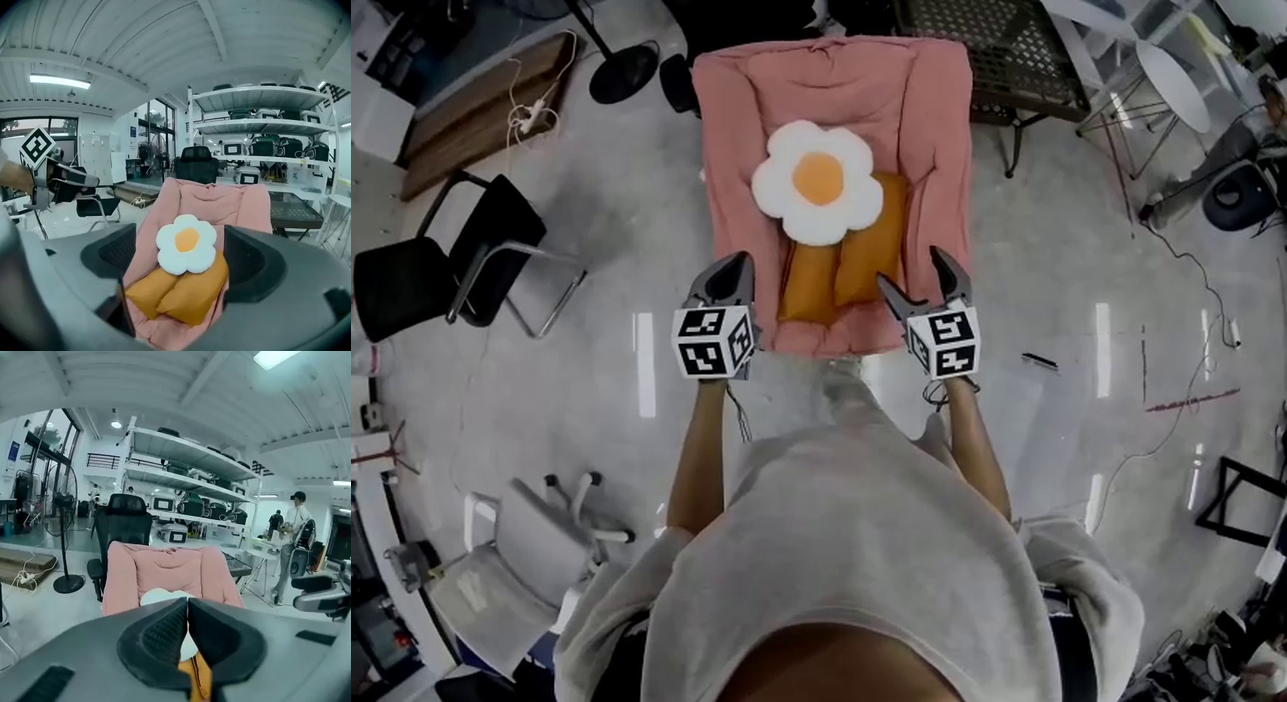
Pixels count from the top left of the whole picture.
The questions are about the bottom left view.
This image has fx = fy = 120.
the surface at 203,624 ↔ the surface at 118,517 distance: 3.6 feet.
depth at the surface at 192,425: 6.4 feet.
Euclidean distance the surface at 183,477 to the surface at 192,425: 4.9 feet.
foreground pick, the surface at 183,477 vs the surface at 203,624: The surface at 203,624.
the surface at 118,517 z distance from camera: 3.4 feet.
the surface at 151,574 depth from viewpoint: 1.8 feet.
estimated depth of the surface at 106,452: 20.7 feet.
Euclidean distance the surface at 151,574 to the surface at 170,488: 5.3 feet.
